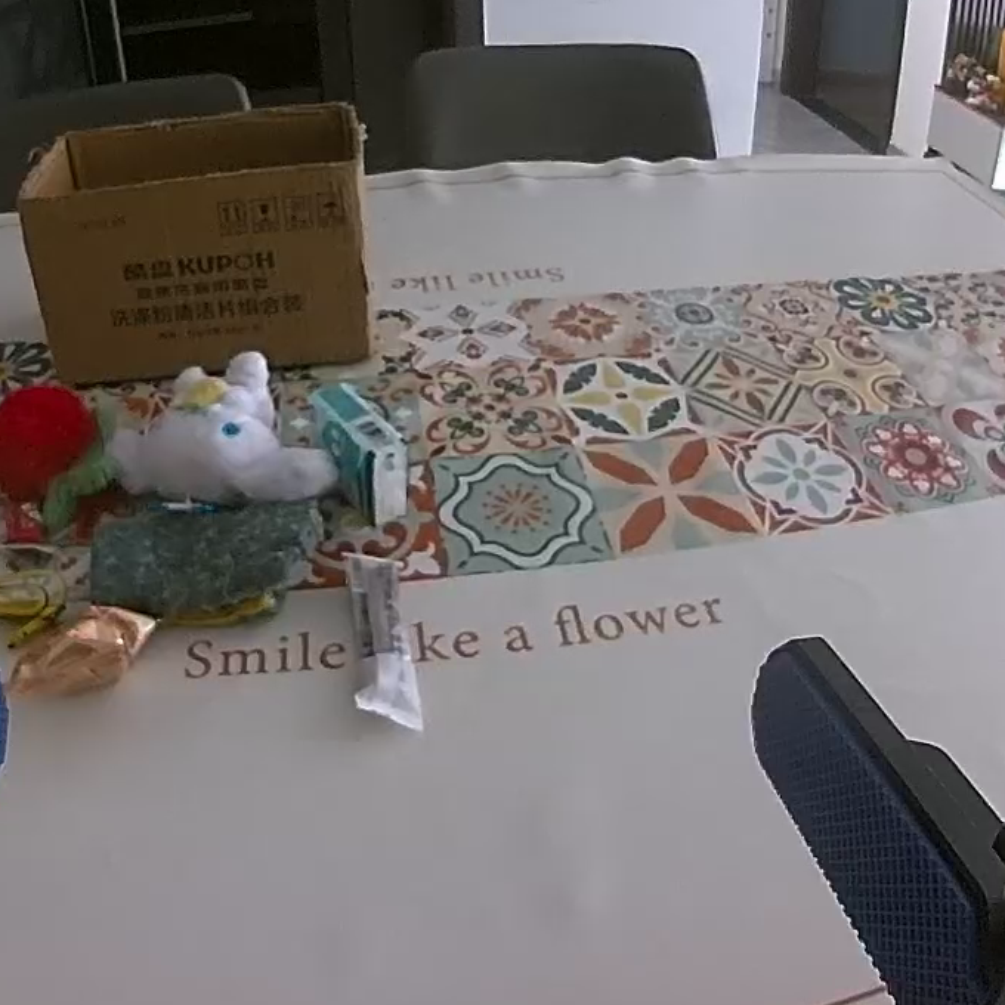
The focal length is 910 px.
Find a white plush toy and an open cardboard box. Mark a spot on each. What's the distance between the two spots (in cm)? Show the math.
White plush toy: pixel (220, 439), depth: about 49.6 cm
Open cardboard box: pixel (200, 240), depth: about 58.9 cm
Offset across the image: about 12.9 cm
Depth offset = 58.9 - 49.6 = 9.3 cm
Total distance = sqrt(offset across the image^2 + depth offset^2) = sqrt(12.9^2 + 9.3^2) = 15.9 cm
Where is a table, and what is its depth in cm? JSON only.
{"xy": [658, 789], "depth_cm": 36.0}
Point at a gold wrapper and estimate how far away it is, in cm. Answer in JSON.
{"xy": [74, 653], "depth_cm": 39.1}
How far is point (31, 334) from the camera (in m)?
0.730
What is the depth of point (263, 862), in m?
0.344
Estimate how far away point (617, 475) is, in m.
0.539
